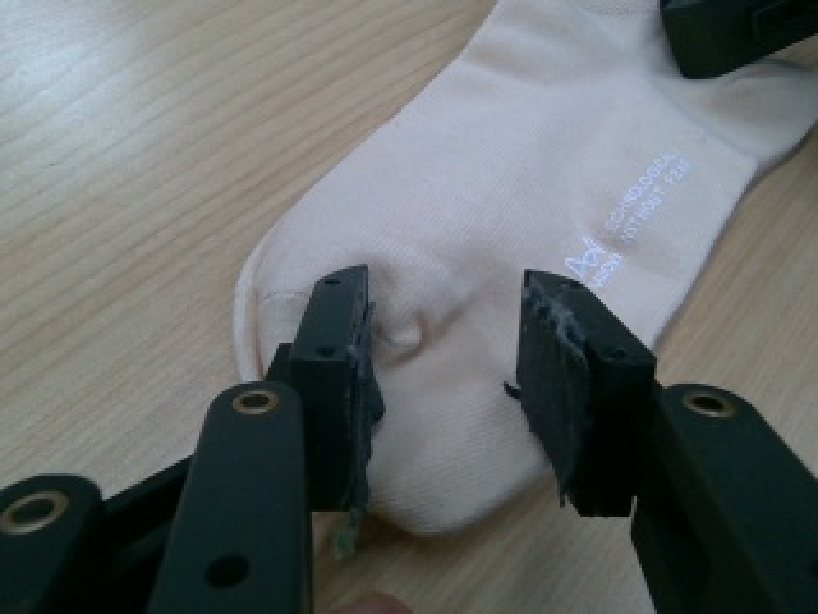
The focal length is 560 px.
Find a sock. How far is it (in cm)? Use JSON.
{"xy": [515, 208], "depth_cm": 11.7}
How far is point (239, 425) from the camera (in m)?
0.063
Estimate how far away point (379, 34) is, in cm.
16.8
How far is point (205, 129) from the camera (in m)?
0.141
